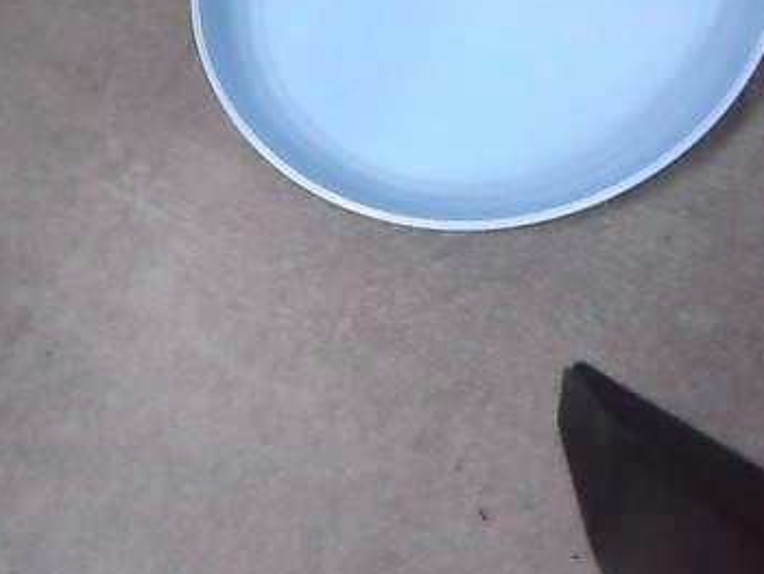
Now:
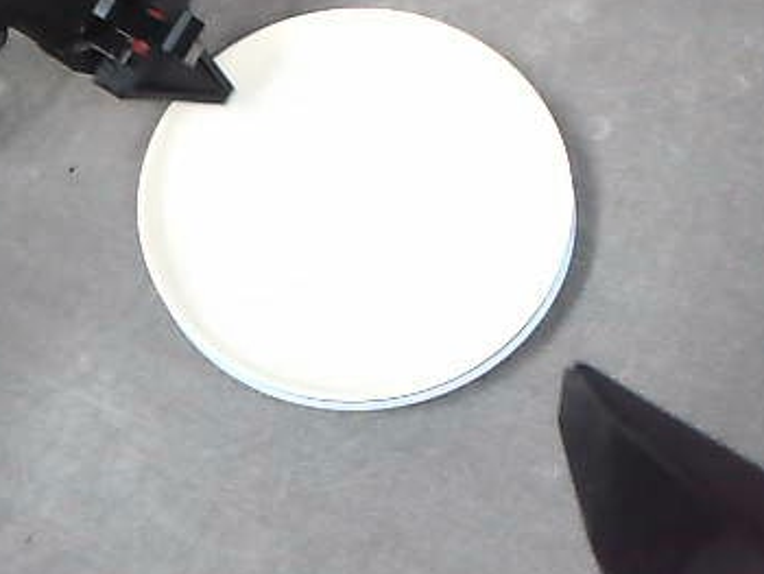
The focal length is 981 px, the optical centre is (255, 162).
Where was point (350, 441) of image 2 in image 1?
[436, 265]
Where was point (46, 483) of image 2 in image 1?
[69, 290]
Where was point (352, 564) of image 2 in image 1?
[429, 416]
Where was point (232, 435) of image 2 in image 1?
[288, 248]
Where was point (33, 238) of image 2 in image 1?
out of view
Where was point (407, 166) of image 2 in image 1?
out of view
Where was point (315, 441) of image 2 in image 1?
[392, 262]
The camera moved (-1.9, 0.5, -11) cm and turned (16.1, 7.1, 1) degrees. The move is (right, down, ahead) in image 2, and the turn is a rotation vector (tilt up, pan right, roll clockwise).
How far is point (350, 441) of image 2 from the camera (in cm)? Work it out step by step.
In image 1: (436, 265)
Lens distortion: small
Corrected for the turn = (436, 265) rotated by (-16.1, -7.1, -1) degrees = (325, 554)
Parallax in y = 554 - 441 = 113 px
Pixels from centre = 554 - 162 = 392 px
Depth = (focal length × move down - pixels from centre × move ahead) / parallax = (981 × 0.5 - 392 × (-11)) / 113 = (490.5 - (-4312)) / 113 = 4802.5 / 113 = 42.5 cm
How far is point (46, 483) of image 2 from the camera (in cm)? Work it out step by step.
In image 1: (69, 290)
Lens distortion: small
Corrected for the turn = (69, 290) rotated by (-16.1, -7.1, -1) degrees = (-78, 604)
Parallax in x = -78 - 46 = -124 px
Pixels from centre = -78 - 255 = -333 px
Depth = (focal length × move right - pixels from centre × move ahead) / parallax = (981 × (-1.9) - (-333) × (-11)) / (-124) = (-1863.9 - 3663) / (-124) = -5526.9 / (-124) = 44.6 cm
